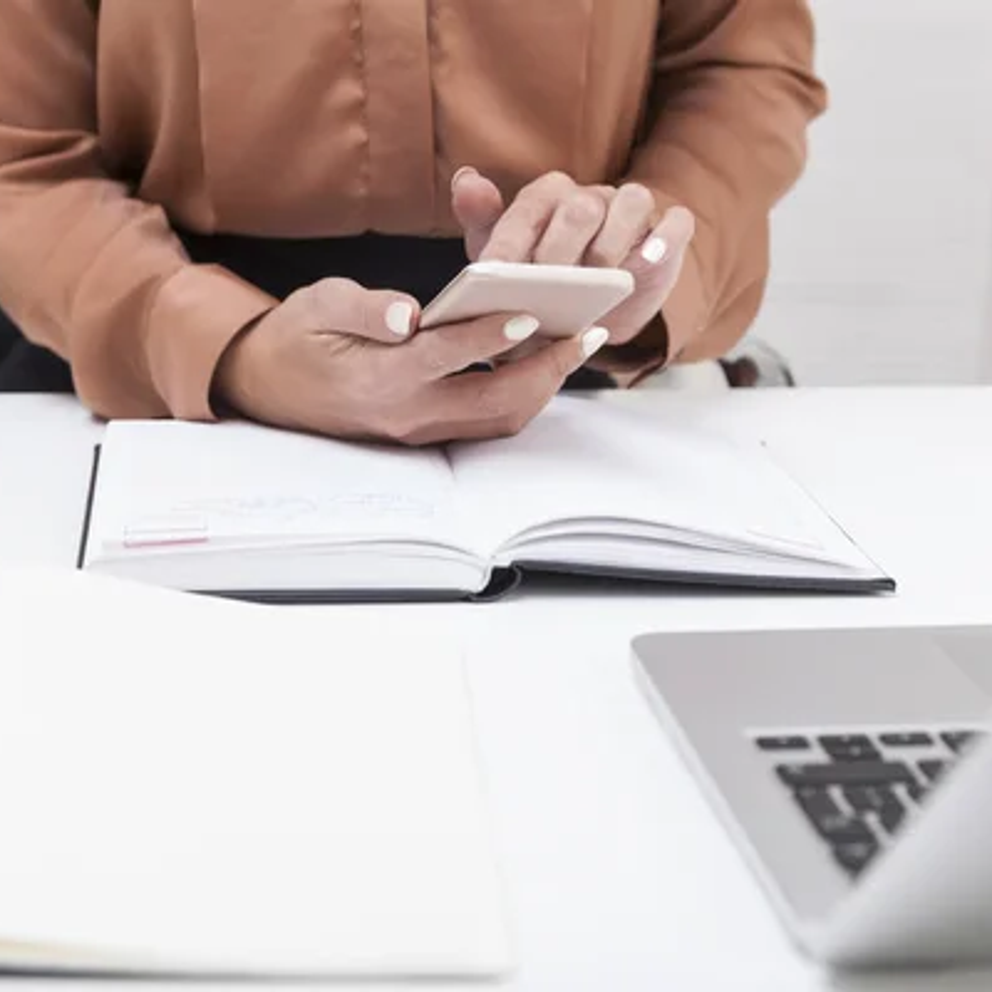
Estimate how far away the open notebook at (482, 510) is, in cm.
79.0
